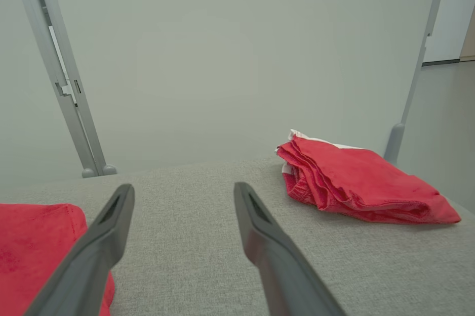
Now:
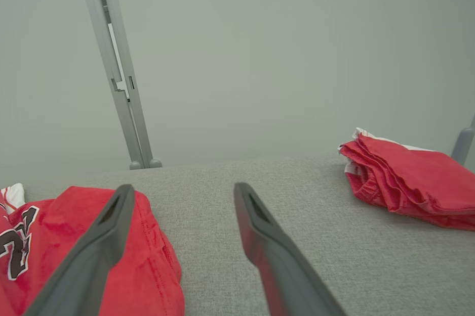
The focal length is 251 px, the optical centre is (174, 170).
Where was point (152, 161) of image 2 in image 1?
[106, 167]
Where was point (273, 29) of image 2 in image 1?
[217, 34]
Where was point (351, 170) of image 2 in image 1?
[287, 170]
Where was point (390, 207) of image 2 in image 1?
[319, 206]
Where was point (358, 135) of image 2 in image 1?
[292, 137]
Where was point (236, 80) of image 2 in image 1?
[185, 83]
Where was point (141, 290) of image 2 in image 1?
hidden
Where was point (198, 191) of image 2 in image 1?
[142, 199]
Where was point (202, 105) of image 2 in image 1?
[153, 109]
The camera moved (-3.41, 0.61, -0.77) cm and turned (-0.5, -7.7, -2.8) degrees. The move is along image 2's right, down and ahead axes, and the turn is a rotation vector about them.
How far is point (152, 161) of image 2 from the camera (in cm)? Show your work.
Same point in image 1: (106, 167)
Lens distortion: small
Corrected for the turn = (106, 167) rotated by (0.5, 7.7, 2.8) degrees = (141, 162)
Parallax in x = 141 - 152 = -11 px
Pixels from centre = 141 - 174 = -33 px
Depth = (focal length * move right - pixels from centre * move ahead) / parallax = (251 * (-3.41) - (-33) * (-0.77)) / (-11) = (-855.91 - 25.41) / (-11) = -881.32 / (-11) = 80.1 cm
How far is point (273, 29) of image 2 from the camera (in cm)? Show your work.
Same point in image 1: (217, 34)
Lens distortion: small
Corrected for the turn = (217, 34) rotated by (0.5, 7.7, 2.8) degrees = (260, 30)
Parallax in x = 260 - 273 = -13 px
Pixels from centre = 260 - 174 = 86 px
Depth = (focal length * move right - pixels from centre * move ahead) / parallax = (251 * (-3.41) - 86 * (-0.77)) / (-13) = (-855.91 - (-66.22)) / (-13) = -789.69 / (-13) = 60.7 cm
